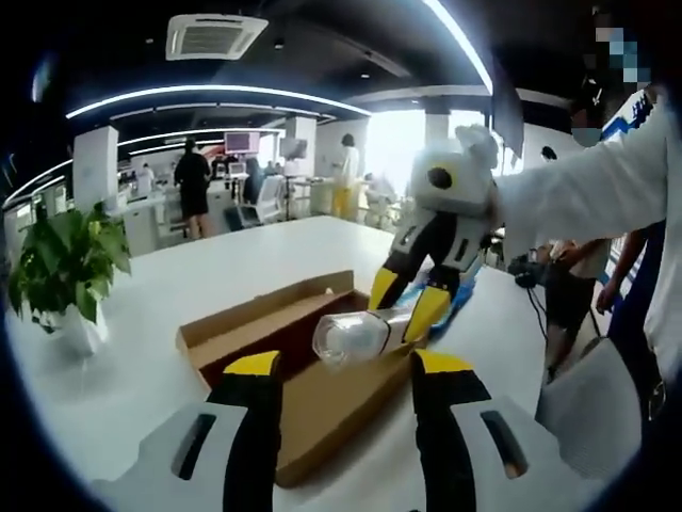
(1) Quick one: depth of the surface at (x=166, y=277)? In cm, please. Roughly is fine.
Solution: approx. 52 centimetres
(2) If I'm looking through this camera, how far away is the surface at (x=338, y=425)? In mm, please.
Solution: approx. 161 millimetres
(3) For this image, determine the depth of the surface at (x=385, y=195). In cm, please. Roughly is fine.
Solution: approx. 393 centimetres
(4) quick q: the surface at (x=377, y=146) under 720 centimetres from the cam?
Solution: yes
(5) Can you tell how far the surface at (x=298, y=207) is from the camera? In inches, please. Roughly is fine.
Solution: approx. 186 inches
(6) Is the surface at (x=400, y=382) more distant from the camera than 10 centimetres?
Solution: yes
